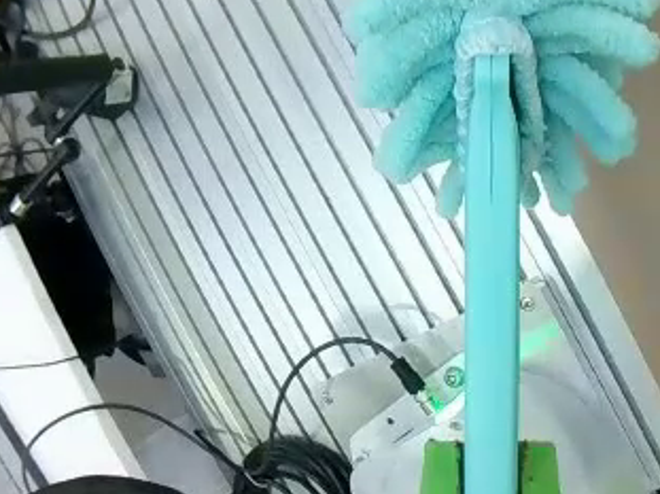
Point (444,406) sits 24.7 inches from the camera.
Point (618,7) sits 5.1 inches from the camera.
The estimated depth of point (491,132) from the camera is 5.0 inches.
Of point (601,223) and point (283,300), the one farther from the camera is point (283,300).
